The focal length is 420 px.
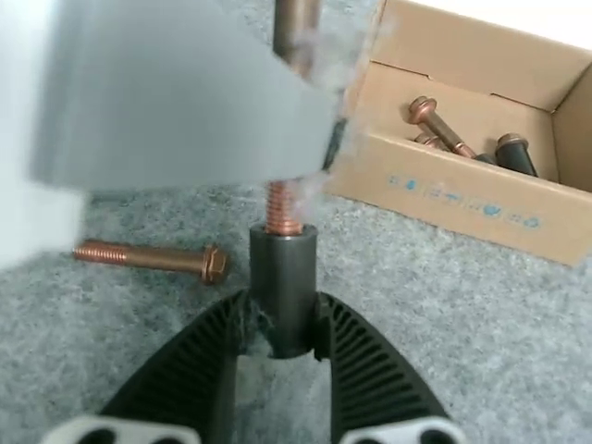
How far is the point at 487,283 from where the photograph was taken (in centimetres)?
22.1

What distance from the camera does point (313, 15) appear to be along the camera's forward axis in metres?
0.09

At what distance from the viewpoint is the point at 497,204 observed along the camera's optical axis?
0.707 feet

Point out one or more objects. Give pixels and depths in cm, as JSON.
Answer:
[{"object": "sleeve", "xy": [284, 278], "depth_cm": 10.9}]

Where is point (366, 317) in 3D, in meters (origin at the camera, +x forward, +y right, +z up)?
(0.198, 0.029, -0.045)

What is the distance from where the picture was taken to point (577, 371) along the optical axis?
0.645ft

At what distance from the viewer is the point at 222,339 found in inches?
3.90

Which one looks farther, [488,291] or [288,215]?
[488,291]

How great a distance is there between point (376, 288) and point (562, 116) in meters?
0.21

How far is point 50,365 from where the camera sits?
167 millimetres

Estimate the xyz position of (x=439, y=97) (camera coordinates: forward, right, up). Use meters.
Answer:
(0.320, 0.102, 0.096)

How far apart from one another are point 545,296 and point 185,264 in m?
0.18

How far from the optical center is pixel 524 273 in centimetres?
22.8

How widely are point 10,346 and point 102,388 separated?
4.3 centimetres

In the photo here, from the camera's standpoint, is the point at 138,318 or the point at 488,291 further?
the point at 488,291

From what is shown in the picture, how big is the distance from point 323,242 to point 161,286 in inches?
3.29

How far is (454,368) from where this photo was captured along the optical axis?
0.19 m

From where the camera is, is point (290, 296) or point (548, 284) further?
point (548, 284)
